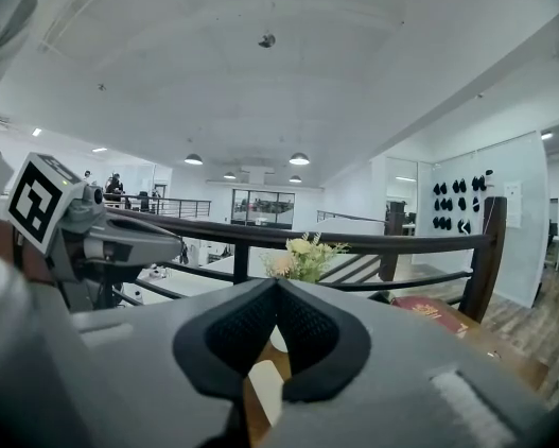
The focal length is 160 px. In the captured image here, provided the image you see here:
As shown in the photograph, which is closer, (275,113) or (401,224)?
(401,224)

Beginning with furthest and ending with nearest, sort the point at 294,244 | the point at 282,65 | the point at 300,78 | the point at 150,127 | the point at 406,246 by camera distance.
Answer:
1. the point at 150,127
2. the point at 300,78
3. the point at 282,65
4. the point at 406,246
5. the point at 294,244

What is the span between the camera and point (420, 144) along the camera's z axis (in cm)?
257.4

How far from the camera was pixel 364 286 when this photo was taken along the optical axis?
0.67 m

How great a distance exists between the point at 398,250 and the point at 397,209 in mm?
1738

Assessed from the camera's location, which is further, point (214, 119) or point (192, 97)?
point (214, 119)

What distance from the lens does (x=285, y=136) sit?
161.89 inches

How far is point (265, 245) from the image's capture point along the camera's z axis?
0.65 metres

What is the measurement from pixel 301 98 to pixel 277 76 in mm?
749

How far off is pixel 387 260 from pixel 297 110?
3.50 meters

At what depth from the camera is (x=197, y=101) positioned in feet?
8.75

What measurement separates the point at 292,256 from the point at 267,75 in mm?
3268

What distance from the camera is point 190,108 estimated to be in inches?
112.27

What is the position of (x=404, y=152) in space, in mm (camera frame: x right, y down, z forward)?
(2734, -1464, 2739)

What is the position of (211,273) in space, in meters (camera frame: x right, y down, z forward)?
(-0.310, 0.233, 0.702)

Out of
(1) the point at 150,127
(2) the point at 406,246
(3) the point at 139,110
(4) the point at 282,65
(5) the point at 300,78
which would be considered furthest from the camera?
(1) the point at 150,127

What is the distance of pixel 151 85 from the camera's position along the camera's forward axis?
6.441 feet

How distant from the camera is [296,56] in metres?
1.75

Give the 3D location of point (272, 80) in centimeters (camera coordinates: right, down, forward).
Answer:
(-12.7, -263.6, 226.1)

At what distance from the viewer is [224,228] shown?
2.112ft

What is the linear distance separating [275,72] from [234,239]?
3.08 metres

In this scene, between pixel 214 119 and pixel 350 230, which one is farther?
pixel 214 119

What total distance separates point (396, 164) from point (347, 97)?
1.83 m
